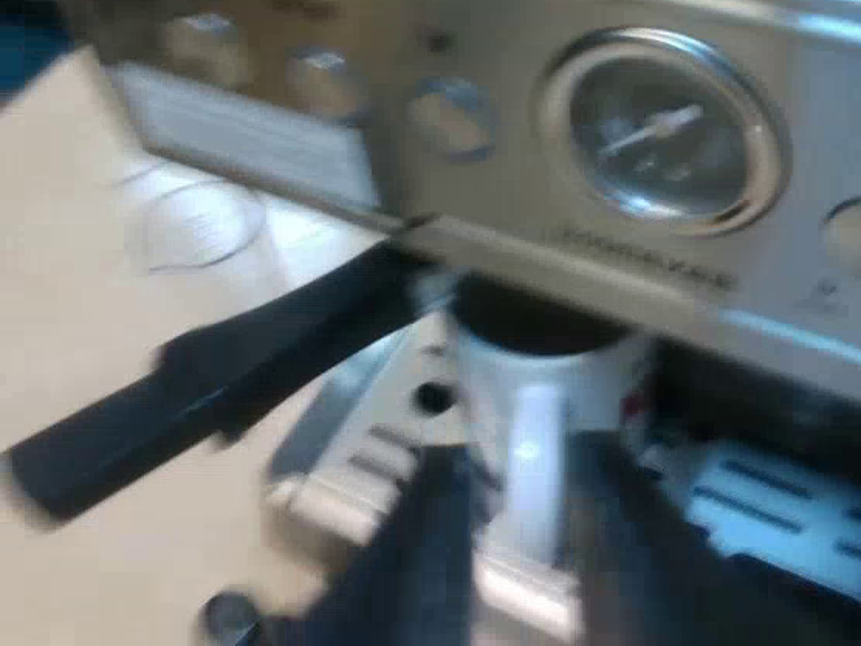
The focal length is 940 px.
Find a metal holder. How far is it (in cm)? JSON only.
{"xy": [217, 375], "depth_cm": 25.0}
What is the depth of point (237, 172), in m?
0.250
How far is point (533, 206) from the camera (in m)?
0.206
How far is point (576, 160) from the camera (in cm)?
19.0
